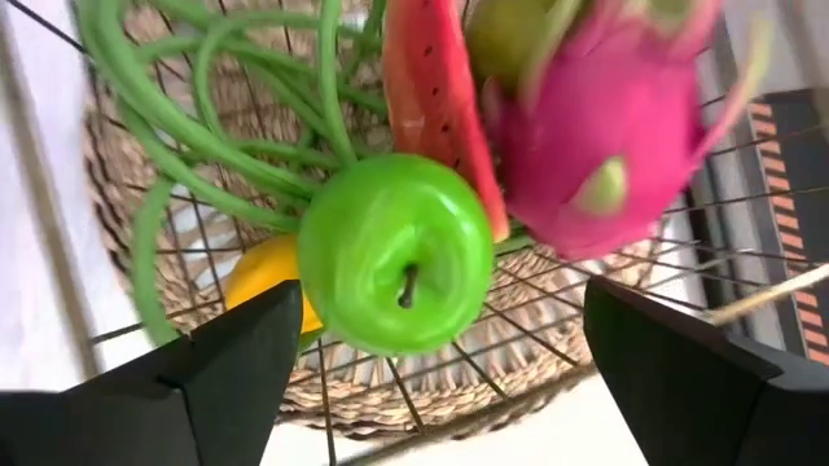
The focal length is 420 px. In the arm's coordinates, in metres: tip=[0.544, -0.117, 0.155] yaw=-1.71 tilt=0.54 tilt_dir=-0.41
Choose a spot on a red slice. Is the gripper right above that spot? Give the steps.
Red slice: at (434, 96)
Going straight down, the gripper lands at: (431, 300)
Offset right in the picture ~ 0.010 m
Offset up in the picture ~ 0.090 m
Picture right, in the arm's axes = (cos(yaw), sin(yaw)) = (cos(-1.71), sin(-1.71)) = (-0.139, -0.990)
Picture up, in the arm's axes = (-sin(yaw), cos(yaw)) = (0.990, -0.139)
Move = offset right * picture right + offset up * picture up = 0.010 * (-0.139, -0.990) + 0.090 * (0.990, -0.139) = (0.088, -0.022) m
Goal = tip + move = (0.544, -0.117) + (0.088, -0.022) = (0.632, -0.139) m
Distance to move = sqrt(0.088**2 + (-0.022)**2) = 0.091 m
Lined up (within 0.02 m)? 0.091 >= 0.02, so no
